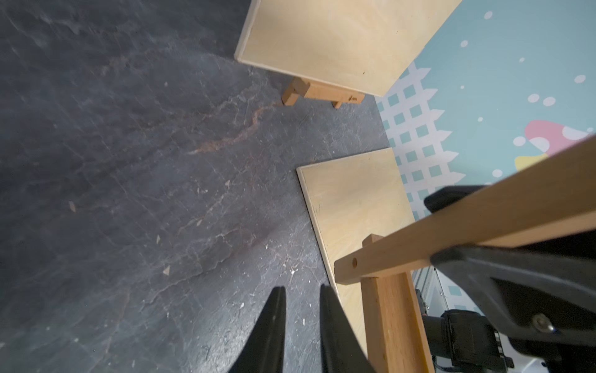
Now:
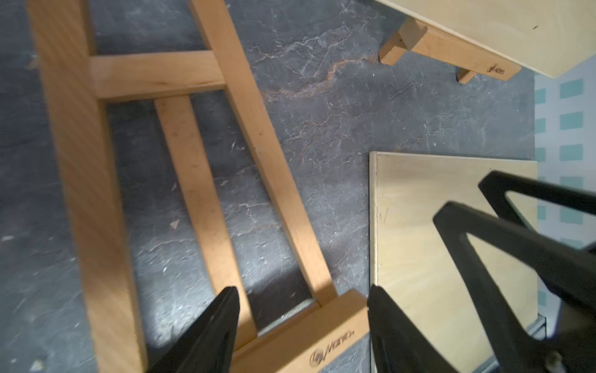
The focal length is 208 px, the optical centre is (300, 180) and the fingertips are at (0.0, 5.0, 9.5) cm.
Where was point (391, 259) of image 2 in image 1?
[332, 239]
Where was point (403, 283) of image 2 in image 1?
[345, 252]
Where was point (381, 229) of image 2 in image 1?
[319, 220]
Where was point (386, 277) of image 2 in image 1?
[332, 253]
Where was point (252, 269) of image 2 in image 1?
[239, 285]
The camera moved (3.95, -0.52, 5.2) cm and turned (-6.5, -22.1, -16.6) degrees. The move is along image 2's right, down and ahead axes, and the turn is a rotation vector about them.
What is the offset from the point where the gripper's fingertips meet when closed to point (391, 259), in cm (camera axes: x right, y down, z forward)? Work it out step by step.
Match in image 1: (332, 239)
Lens distortion: small
Corrected for the turn = (332, 239) rotated by (6.5, 22.1, 16.6) degrees = (402, 240)
Disparity in y = 240 - 259 = -19 px
Pixels from centre = 240 - 180 = 60 px
Depth = (focal length × move down - pixels from centre × move ahead) / disparity = (208 × (-0.52) - 60 × 5.2) / (-19) = (-108.16 - 312) / (-19) = -420.16 / (-19) = 22.1 cm
Right of the camera ≈ 9.7 cm
Down from the camera ≈ 7.8 cm
From the fingertips = (right, down, depth) - fingertips = (9.7, 7.8, 22.1) - (0.0, 5.0, 9.5) = (9.7, 2.8, 12.6) cm
Would closing now pinch that exact spot? no
